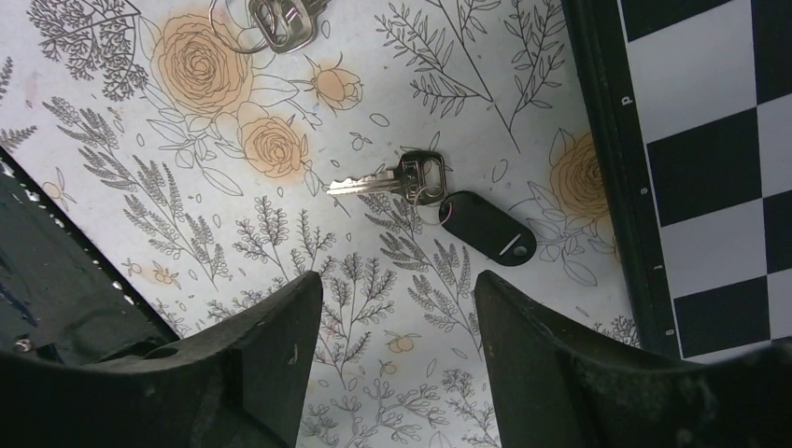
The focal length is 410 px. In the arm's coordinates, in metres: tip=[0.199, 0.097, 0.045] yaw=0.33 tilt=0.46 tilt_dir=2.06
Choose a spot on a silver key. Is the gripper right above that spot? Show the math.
Silver key: at (403, 181)
Where the gripper would land: (405, 230)
Offset right in the picture ~ -0.001 m
Offset up in the picture ~ 0.024 m
Picture right, in the arm's axes = (cos(yaw), sin(yaw)) = (cos(0.33), sin(0.33)) = (0.946, 0.324)
Picture up, in the arm's axes = (-sin(yaw), cos(yaw)) = (-0.324, 0.946)
Move = offset right * picture right + offset up * picture up = -0.001 * (0.946, 0.324) + 0.024 * (-0.324, 0.946) = (-0.009, 0.022) m
New position = tip + move = (0.199, 0.097) + (-0.009, 0.022) = (0.190, 0.119) m
Length of the move = sqrt((-0.009)**2 + 0.022**2) = 0.024 m
Lined up (within 0.02 m)? 0.024 >= 0.02, so no
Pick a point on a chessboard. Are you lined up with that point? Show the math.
Chessboard: at (683, 61)
Where the gripper would land: (405, 230)
Offset right in the picture ~ 0.093 m
Offset up in the picture ~ 0.074 m
Picture right, in the arm's axes = (cos(yaw), sin(yaw)) = (cos(0.33), sin(0.33)) = (0.946, 0.324)
Picture up, in the arm's axes = (-sin(yaw), cos(yaw)) = (-0.324, 0.946)
Move = offset right * picture right + offset up * picture up = 0.093 * (0.946, 0.324) + 0.074 * (-0.324, 0.946) = (0.064, 0.100) m
New position = tip + move = (0.199, 0.097) + (0.064, 0.100) = (0.263, 0.197) m
Length of the move = sqrt(0.064**2 + 0.100**2) = 0.119 m
Lined up (within 0.02 m)? 0.119 >= 0.02, so no
